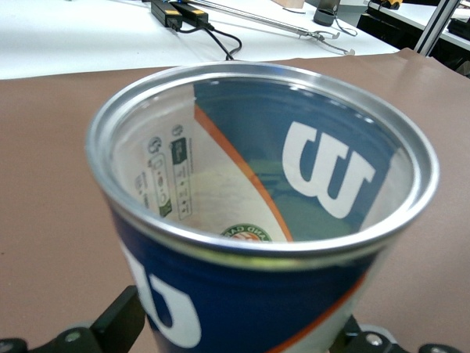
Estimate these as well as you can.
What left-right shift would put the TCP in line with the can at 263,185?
To line the gripper up with the can at 263,185, it needs to move 1.6 centimetres right.

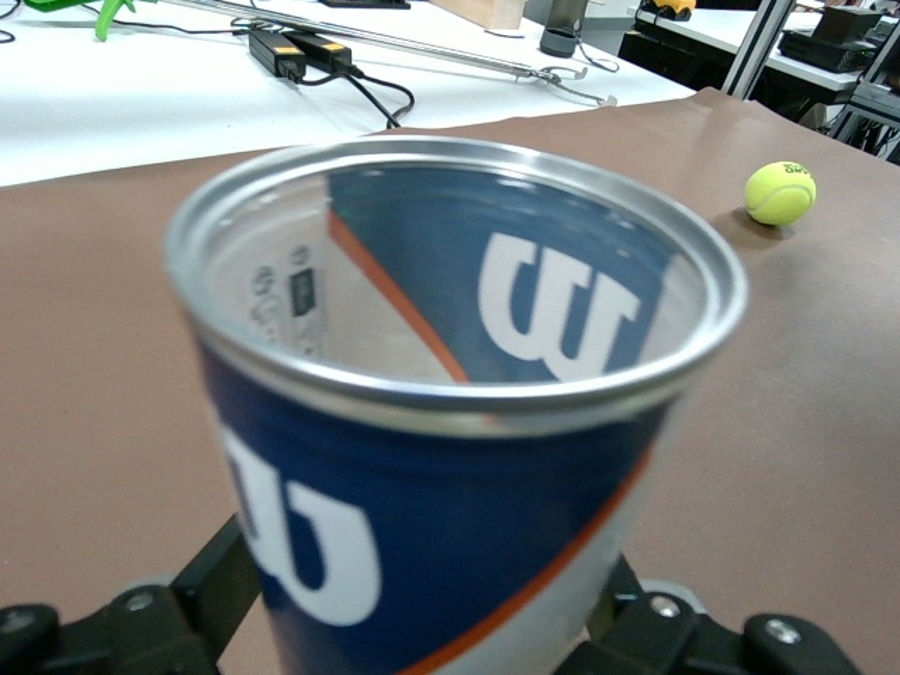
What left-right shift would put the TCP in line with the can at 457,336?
To line the gripper up with the can at 457,336, it needs to move 1.1 centimetres right.

